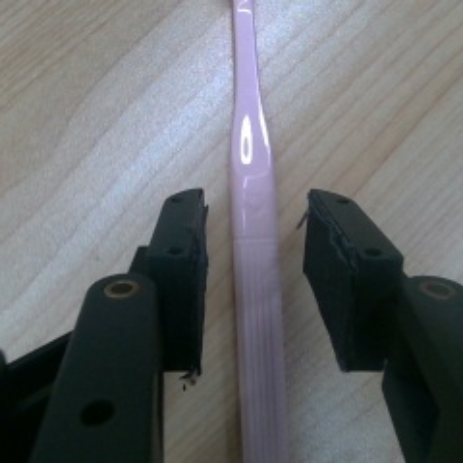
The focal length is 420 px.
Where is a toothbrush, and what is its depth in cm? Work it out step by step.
Location: (261, 381)
Edges: (234, 232), (277, 230)
Size in pixels = √((277 − 234)² + (232 − 230)²) = 43 px
Real size ≈ 1.3 cm
Depth = focal length × real size ÷ size in pixels = 420 × 1.3 ÷ 43 = 12.7 cm
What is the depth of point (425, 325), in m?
0.065
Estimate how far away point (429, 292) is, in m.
0.073
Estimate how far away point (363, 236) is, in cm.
8.2
